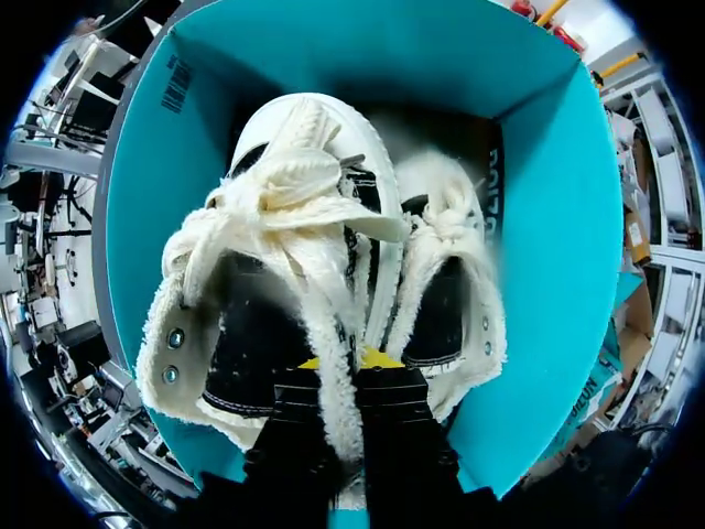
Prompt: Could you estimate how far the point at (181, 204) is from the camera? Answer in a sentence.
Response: I'd estimate 12.4 cm.

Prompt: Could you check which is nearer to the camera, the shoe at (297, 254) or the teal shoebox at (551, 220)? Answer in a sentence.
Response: The nearer one is the shoe.

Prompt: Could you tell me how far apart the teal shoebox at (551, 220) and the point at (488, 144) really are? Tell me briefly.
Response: roughly 11.7 cm

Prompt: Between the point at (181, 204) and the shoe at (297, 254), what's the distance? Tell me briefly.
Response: Roughly 11.0 cm in a straight line.

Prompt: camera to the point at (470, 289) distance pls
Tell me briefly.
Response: Approximately 14.5 cm.

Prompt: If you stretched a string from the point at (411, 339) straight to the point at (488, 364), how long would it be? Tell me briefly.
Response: roughly 6.1 cm

